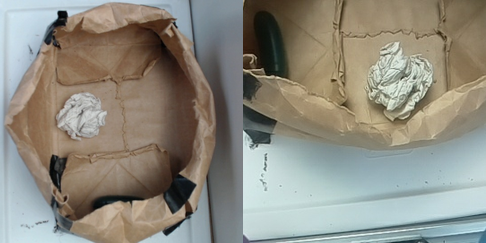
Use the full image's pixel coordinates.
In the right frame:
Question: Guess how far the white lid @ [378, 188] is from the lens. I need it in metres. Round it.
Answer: 0.28 m

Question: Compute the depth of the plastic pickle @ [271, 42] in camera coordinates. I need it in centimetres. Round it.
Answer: 27 cm

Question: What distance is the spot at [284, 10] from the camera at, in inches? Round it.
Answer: 12 in

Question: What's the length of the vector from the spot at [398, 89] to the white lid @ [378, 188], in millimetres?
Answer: 96 mm

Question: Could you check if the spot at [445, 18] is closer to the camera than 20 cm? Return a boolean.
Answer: False

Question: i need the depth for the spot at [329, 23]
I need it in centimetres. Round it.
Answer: 29 cm

